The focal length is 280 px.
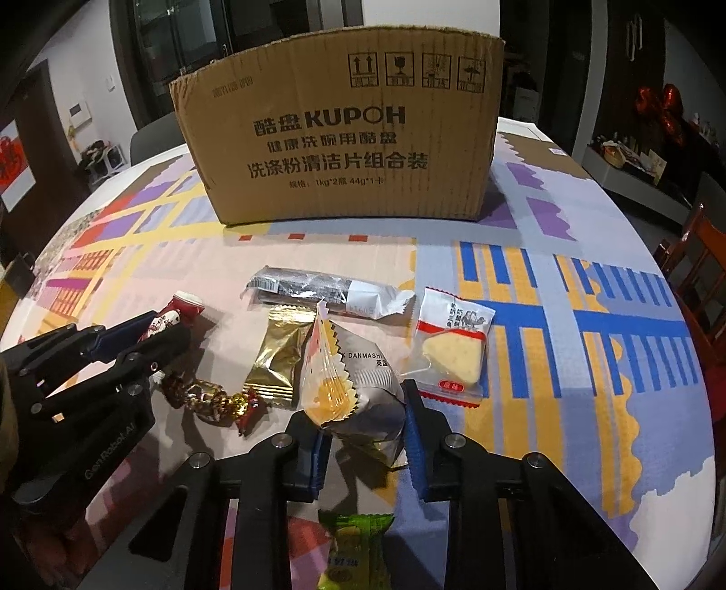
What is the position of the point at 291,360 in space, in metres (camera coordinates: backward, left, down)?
(-0.139, 0.039, 0.024)

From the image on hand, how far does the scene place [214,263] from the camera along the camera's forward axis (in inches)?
8.05

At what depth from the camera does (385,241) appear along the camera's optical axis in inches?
7.89

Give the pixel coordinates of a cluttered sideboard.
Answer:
(631, 164)

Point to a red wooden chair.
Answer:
(712, 240)

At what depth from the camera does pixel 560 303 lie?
15.6 centimetres

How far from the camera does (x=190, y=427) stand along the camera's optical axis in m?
0.12

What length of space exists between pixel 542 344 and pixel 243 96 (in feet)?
0.80

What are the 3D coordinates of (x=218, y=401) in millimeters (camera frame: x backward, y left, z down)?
(-122, 75, 45)

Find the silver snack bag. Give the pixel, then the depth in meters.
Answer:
(363, 404), 0.075 meters

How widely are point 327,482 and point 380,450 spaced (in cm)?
3.0

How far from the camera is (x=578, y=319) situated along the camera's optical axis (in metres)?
0.15

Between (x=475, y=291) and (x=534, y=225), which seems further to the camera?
(x=534, y=225)

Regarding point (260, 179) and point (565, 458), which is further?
point (260, 179)

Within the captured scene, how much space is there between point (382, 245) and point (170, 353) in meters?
0.16

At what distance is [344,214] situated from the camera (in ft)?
0.71

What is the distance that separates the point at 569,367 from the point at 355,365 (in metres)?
0.13

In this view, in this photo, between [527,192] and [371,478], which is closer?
[371,478]

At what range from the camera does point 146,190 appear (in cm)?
36.9

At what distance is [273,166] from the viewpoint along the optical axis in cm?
17.8
